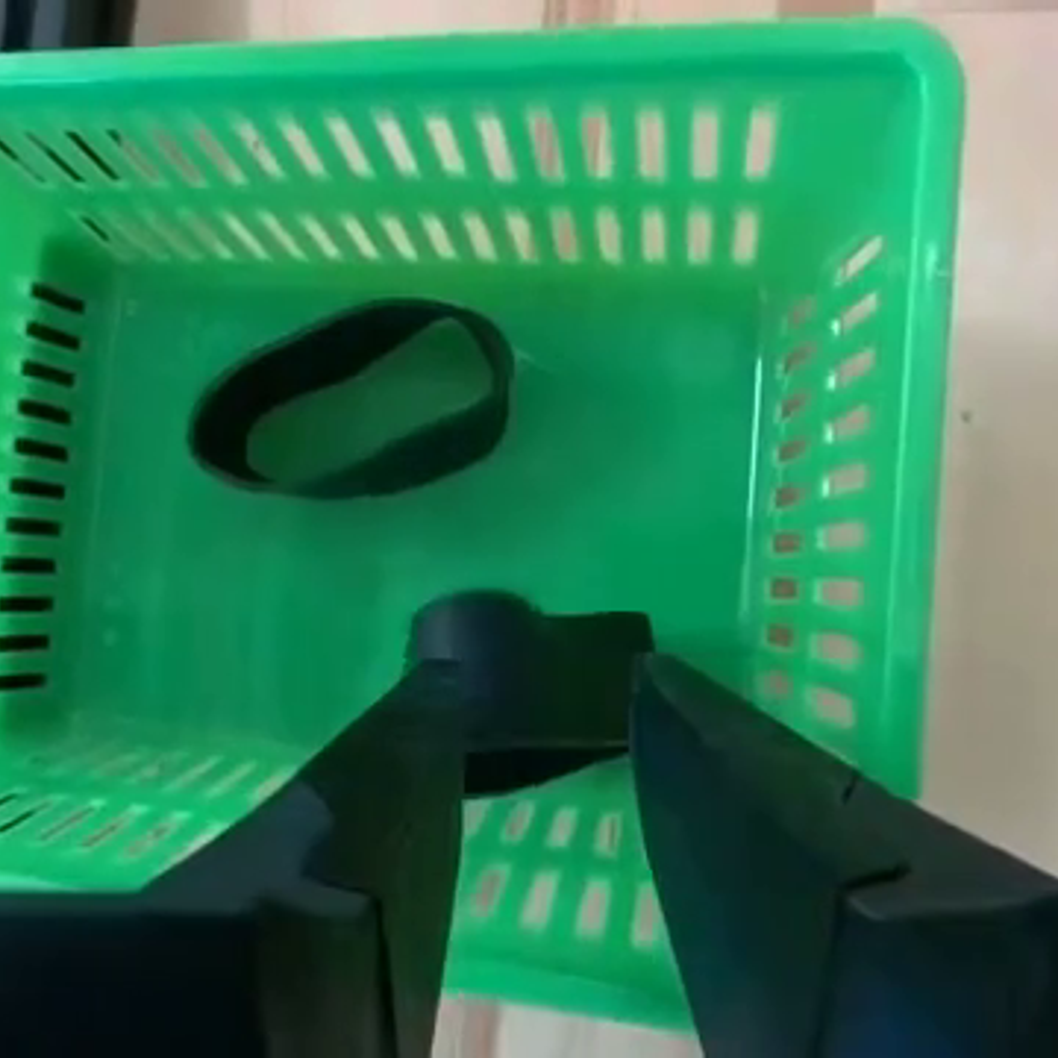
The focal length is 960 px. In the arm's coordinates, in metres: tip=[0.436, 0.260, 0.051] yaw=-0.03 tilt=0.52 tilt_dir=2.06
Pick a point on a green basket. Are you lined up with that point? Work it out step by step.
Green basket: at (74, 633)
Spot straight below the gripper: (581, 694)
Error right in the picture ~ -0.099 m
Error up in the picture ~ 0.008 m
Picture right, in the arm's axes = (cos(yaw), sin(yaw)) = (cos(-0.03), sin(-0.03)) = (1.000, -0.030)
Picture up, in the arm's axes = (-sin(yaw), cos(yaw)) = (0.030, 1.000)
Move = error right * picture right + error up * picture up = -0.099 * (1.000, -0.030) + 0.008 * (0.030, 1.000) = (-0.099, 0.011) m
Goal = tip + move = (0.436, 0.260) + (-0.099, 0.011) = (0.337, 0.271) m
Length of the move = sqrt((-0.099)**2 + 0.011**2) = 0.100 m
Lined up (within 0.02 m)? 0.100 >= 0.02, so no
